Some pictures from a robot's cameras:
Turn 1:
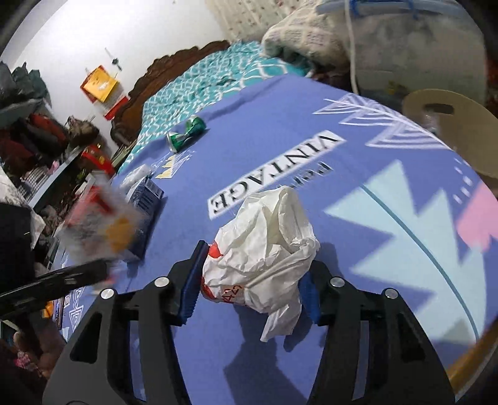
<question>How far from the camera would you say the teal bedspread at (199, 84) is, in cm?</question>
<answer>123 centimetres.</answer>
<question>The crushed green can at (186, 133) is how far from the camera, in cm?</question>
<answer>42 centimetres.</answer>
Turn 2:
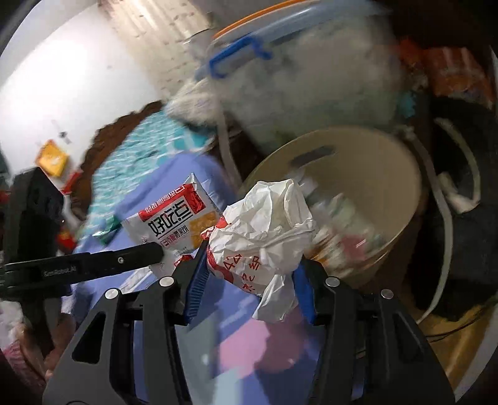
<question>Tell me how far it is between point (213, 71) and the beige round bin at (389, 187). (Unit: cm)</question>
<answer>37 centimetres.</answer>
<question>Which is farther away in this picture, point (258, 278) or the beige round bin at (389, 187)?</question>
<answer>The beige round bin at (389, 187).</answer>
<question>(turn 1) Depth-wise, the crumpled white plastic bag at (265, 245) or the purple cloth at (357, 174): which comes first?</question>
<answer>The crumpled white plastic bag.</answer>
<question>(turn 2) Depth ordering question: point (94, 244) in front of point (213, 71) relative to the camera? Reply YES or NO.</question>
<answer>NO.</answer>
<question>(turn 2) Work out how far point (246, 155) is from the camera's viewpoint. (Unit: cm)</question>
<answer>60 centimetres.</answer>
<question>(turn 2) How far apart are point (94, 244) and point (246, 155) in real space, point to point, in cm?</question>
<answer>63 centimetres.</answer>
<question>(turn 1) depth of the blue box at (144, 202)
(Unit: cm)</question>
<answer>25 centimetres.</answer>
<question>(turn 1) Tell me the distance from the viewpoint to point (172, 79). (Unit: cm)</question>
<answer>173 centimetres.</answer>
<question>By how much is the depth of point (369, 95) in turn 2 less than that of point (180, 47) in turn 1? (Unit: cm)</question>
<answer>139 centimetres.</answer>
